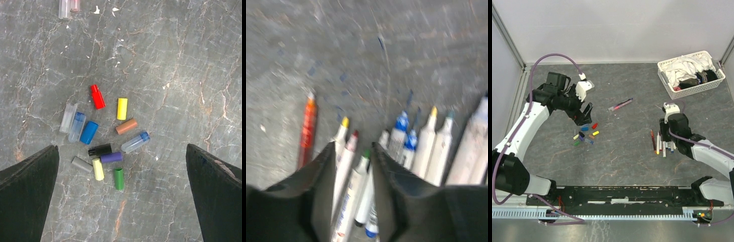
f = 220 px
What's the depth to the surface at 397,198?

5.5 centimeters

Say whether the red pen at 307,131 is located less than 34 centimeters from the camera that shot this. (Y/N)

Y

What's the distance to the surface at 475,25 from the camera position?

18.5 centimeters

